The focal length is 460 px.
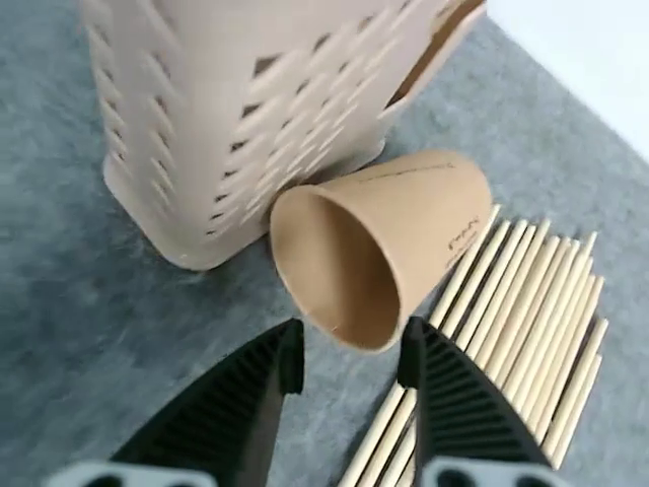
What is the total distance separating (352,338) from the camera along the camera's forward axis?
18.3 centimetres

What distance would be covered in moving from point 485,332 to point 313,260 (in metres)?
0.101

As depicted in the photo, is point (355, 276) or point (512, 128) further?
point (512, 128)

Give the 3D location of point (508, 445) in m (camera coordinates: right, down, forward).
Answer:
(0.031, 0.036, 0.082)

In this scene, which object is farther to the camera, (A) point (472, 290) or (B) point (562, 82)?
(B) point (562, 82)

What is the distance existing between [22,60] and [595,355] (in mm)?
328

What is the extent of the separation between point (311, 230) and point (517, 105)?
0.206 m

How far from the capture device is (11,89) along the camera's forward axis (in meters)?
0.201

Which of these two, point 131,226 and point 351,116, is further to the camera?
point 131,226

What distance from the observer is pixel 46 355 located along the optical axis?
16.8 cm

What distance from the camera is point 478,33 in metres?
0.334

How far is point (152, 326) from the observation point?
185 millimetres

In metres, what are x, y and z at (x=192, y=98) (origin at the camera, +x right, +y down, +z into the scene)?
(-0.030, -0.031, 0.097)

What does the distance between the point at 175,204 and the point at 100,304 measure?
2.54 inches

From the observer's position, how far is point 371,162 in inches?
10.04

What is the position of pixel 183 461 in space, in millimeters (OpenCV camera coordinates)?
(-26, 37, 79)

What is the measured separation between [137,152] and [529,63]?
307 millimetres

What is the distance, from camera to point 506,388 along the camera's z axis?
229 mm

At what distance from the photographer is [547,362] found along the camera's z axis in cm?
24.2

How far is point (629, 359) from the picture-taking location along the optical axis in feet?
0.881

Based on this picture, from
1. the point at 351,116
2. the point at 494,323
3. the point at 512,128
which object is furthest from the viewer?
the point at 512,128

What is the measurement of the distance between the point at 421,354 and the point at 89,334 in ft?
0.434

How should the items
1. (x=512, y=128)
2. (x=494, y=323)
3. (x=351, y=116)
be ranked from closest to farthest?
1. (x=351, y=116)
2. (x=494, y=323)
3. (x=512, y=128)
